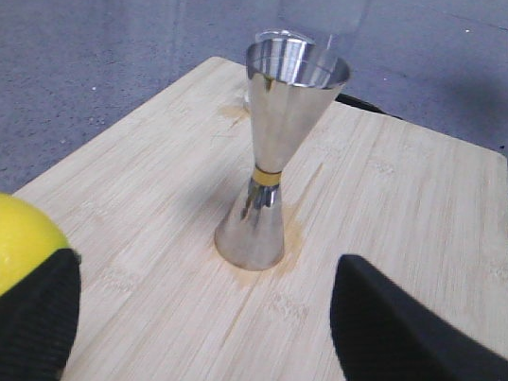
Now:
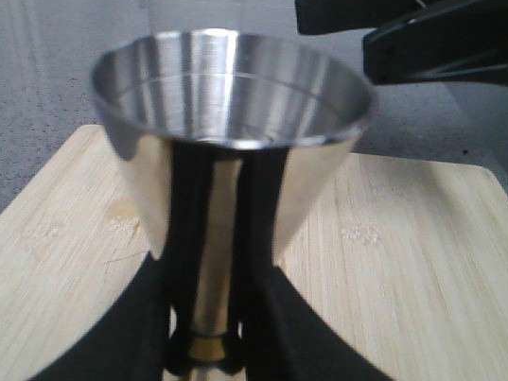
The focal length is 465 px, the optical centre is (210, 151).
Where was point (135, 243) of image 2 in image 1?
[232, 130]
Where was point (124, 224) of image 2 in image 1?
[227, 119]
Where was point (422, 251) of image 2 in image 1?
[418, 186]
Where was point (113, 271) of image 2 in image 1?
[216, 141]
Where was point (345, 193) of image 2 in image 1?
[383, 142]
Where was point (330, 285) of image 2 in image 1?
[345, 184]
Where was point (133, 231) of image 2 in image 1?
[232, 124]
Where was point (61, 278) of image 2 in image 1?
[186, 135]
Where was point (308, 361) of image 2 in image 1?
on the gripper
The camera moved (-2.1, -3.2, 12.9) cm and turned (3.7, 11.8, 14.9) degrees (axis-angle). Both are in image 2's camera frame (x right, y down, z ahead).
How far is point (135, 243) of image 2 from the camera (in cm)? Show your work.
Same point in image 1: (232, 130)
Lens distortion: small
With the camera's turn undone = (232, 130) rotated by (-3.7, -11.8, -14.9) degrees = (134, 167)
Disparity in y = 167 - 243 = -76 px
Pixels from centre = 167 - 151 = 16 px
Depth = (focal length * move down - pixels from centre * move ahead) / disparity = (465 * (-3.2) - 16 * 12.9) / (-76) = (-1488 - 206.4) / (-76) = -1694.4 / (-76) = 22.3 cm
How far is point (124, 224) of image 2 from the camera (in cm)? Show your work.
Same point in image 1: (227, 119)
Lens distortion: small
With the camera's turn undone = (227, 119) rotated by (-3.7, -11.8, -14.9) degrees = (127, 158)
Disparity in y = 158 - 224 = -66 px
Pixels from centre = 158 - 151 = 7 px
Depth = (focal length * move down - pixels from centre * move ahead) / disparity = (465 * (-3.2) - 7 * 12.9) / (-66) = (-1488 - 90.3) / (-66) = -1578.3 / (-66) = 23.9 cm
